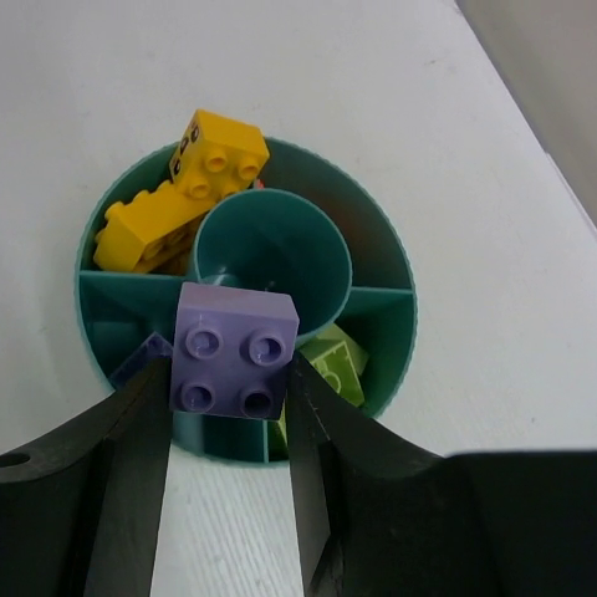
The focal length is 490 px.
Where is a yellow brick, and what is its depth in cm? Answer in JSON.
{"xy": [222, 154], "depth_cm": 20.1}
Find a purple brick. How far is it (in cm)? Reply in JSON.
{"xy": [235, 335], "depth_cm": 13.0}
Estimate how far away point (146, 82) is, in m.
0.337
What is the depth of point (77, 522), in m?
0.065
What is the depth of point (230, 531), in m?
0.263
